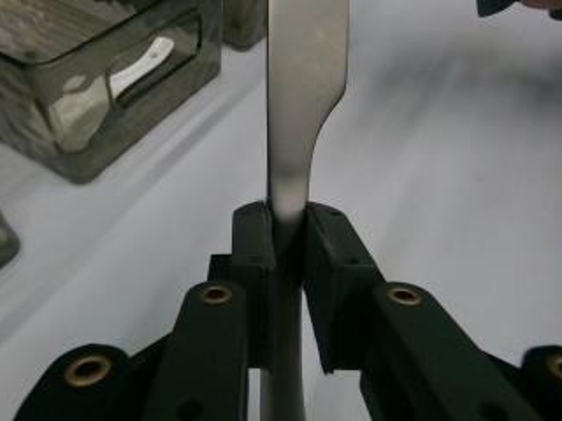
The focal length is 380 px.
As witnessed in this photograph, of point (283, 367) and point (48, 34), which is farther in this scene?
point (48, 34)

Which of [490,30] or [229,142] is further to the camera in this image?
[490,30]

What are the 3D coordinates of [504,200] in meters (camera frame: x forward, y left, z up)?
(0.254, -0.143, 0.006)

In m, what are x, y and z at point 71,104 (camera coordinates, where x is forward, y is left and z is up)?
(0.177, 0.102, 0.051)

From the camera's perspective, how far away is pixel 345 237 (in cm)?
8.7

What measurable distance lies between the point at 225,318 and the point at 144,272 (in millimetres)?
137

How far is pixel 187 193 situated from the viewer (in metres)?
0.219

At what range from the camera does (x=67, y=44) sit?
293 millimetres

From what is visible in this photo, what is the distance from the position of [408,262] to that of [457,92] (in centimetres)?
18.4

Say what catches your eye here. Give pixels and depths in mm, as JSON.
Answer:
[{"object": "knife", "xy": [302, 106], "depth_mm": 94}]

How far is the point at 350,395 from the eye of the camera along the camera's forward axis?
166 millimetres

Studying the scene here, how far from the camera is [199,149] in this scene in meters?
0.242

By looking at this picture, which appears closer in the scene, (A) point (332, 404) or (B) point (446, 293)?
(A) point (332, 404)

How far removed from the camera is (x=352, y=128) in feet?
0.908

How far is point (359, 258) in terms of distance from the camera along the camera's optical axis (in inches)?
3.08

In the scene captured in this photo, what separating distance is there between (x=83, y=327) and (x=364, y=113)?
0.233 m

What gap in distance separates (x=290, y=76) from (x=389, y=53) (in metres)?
0.294

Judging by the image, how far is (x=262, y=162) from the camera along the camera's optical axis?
0.802 ft
